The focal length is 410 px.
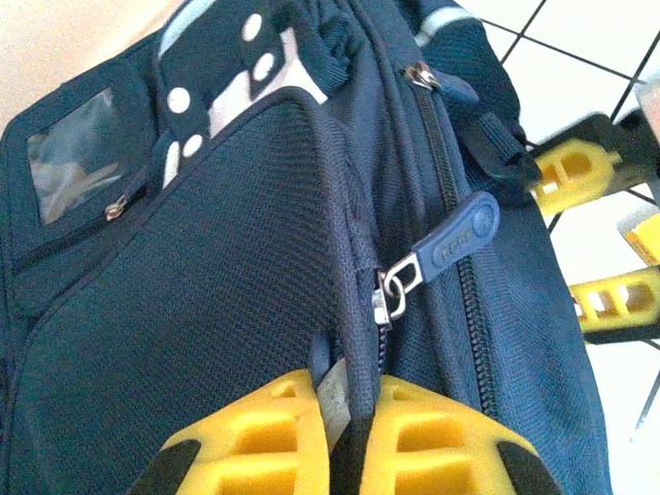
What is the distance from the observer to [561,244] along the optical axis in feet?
0.965

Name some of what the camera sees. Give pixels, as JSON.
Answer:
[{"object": "bag", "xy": [186, 309]}]

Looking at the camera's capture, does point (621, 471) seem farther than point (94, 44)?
No

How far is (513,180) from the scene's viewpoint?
0.158 meters

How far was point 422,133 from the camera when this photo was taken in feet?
0.428

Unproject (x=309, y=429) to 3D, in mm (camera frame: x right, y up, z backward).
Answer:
(-3, -30, -68)

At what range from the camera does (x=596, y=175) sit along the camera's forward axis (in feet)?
0.538

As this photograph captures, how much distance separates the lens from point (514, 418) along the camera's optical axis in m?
0.097

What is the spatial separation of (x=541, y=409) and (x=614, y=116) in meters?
0.320

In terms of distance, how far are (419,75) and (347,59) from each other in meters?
0.028

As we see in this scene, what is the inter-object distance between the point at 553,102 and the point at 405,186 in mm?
290

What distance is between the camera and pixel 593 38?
354 mm

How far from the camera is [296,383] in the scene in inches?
3.36

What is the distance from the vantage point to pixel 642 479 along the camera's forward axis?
0.241 meters

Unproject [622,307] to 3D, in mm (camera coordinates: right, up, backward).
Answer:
(113, -22, -155)

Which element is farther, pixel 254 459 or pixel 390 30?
pixel 390 30

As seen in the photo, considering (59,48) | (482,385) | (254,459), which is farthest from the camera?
(59,48)

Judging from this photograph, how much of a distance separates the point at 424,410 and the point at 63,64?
0.447 m
